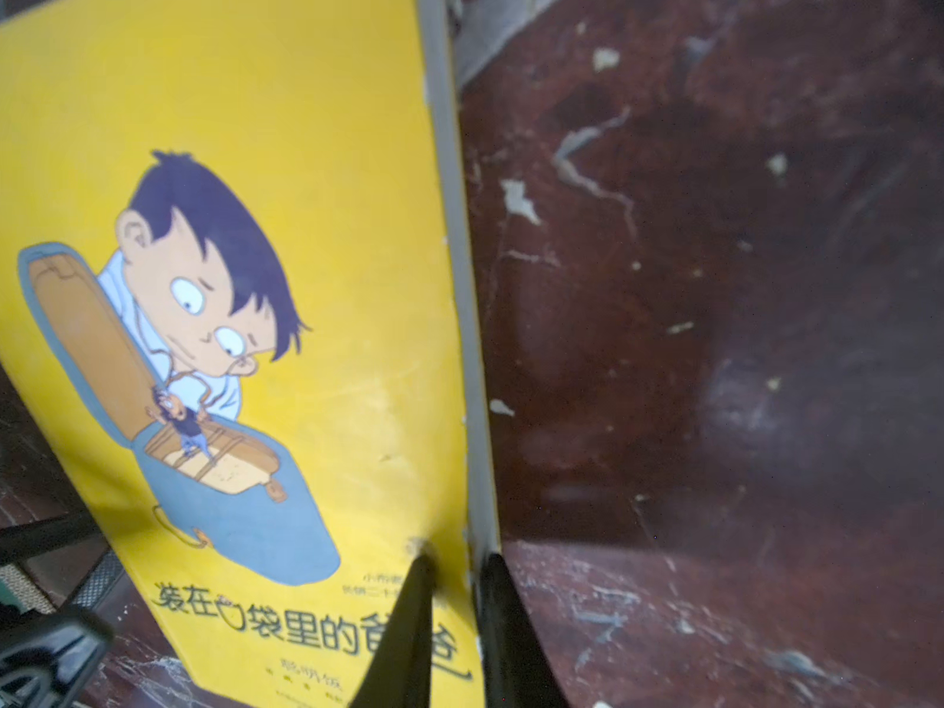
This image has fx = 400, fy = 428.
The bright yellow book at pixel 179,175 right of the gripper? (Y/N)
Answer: N
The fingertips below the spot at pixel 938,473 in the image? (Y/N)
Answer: Y
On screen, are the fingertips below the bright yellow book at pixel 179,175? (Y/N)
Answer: Y
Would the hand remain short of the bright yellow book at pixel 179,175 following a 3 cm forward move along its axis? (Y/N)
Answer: N
